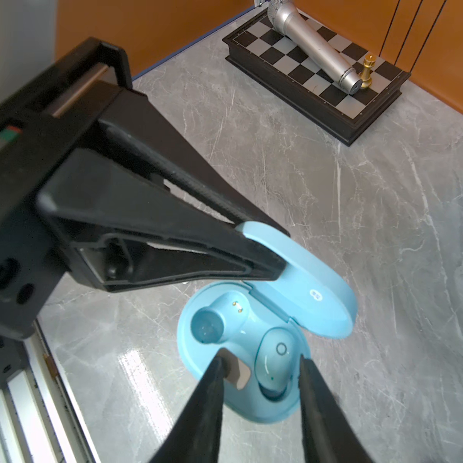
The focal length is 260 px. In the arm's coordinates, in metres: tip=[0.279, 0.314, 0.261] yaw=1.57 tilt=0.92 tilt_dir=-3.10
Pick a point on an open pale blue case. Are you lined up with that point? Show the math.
Open pale blue case: at (247, 321)
Spot straight below the gripper: (263, 374)
Offset right in the image ≈ -0.007 m
Offset up in the image ≈ 0.019 m
Image right, in the arm's axes = (cos(yaw), sin(yaw)) = (cos(1.57), sin(1.57)) = (0.001, 1.000)
Image up, in the arm's axes = (-sin(yaw), cos(yaw)) = (-1.000, 0.001)
Move = offset right * image right + offset up * image up = -0.007 * (0.001, 1.000) + 0.019 * (-1.000, 0.001) = (-0.019, -0.007) m
New position = tip + move = (0.279, 0.314) + (-0.019, -0.007) = (0.260, 0.307) m
Length of the move = sqrt((-0.019)^2 + (-0.007)^2) = 0.02025 m
Lined up (within 0.02 m)? 0.02025 >= 0.02, so no
